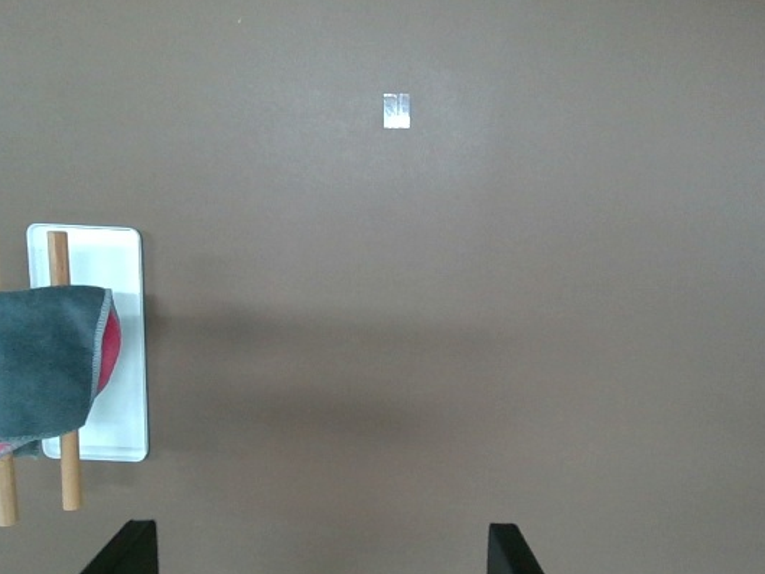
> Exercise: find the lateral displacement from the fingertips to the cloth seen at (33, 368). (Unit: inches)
left by 10 in
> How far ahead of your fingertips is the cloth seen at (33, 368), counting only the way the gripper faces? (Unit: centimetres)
27 cm
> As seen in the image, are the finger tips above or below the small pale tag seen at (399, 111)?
below
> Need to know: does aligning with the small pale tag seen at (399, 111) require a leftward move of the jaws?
no
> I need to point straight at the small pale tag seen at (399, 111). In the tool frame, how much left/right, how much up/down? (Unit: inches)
right by 2 in and up by 9 in
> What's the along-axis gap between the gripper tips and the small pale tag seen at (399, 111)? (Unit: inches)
15 in
